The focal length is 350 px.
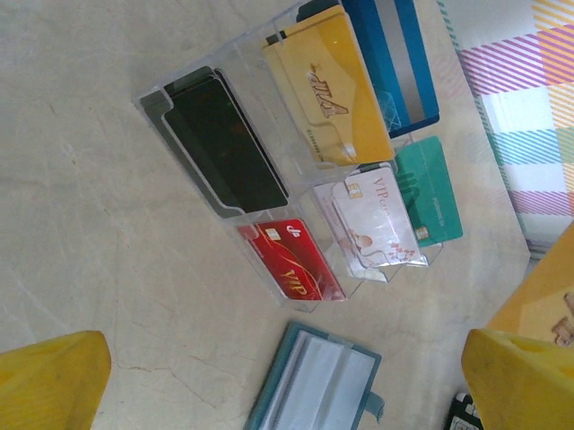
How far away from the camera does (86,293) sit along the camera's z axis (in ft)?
0.654

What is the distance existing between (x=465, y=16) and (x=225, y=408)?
20.24 inches

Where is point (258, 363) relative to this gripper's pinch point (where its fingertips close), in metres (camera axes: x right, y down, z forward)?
(-0.020, 0.088, 0.200)

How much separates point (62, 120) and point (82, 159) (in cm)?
2.2

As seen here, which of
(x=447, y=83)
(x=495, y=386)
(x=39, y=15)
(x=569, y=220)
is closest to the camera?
(x=495, y=386)

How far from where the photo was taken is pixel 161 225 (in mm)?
224

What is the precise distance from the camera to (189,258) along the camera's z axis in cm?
24.0

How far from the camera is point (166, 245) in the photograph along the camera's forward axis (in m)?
0.228

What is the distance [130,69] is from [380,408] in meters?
0.405

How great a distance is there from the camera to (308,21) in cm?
17.7

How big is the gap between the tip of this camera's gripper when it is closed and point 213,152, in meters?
0.143

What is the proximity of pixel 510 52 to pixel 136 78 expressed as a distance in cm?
47.4

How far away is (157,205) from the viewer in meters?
0.220

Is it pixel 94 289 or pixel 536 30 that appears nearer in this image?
pixel 94 289

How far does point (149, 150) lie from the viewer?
0.698ft

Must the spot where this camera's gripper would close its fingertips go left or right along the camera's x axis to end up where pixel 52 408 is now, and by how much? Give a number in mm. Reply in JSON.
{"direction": "left", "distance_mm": 48}

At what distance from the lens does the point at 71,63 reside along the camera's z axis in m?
0.181

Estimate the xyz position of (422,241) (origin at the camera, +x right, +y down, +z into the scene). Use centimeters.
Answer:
(10.8, 1.9, 26.9)

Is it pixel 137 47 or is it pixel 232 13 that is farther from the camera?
pixel 232 13

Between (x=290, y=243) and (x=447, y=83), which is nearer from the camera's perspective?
(x=290, y=243)

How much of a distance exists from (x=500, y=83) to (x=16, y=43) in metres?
0.561

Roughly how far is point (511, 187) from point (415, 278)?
1.276 ft

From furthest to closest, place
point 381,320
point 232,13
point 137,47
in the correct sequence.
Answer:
point 381,320
point 232,13
point 137,47

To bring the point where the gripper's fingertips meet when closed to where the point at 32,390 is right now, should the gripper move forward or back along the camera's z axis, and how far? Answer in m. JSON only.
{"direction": "back", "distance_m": 0.026}

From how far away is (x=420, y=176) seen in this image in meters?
0.236

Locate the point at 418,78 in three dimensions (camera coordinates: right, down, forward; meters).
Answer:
(0.076, -0.077, 0.196)

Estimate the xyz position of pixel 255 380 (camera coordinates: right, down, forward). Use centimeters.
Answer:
(-2.2, 13.7, 29.2)
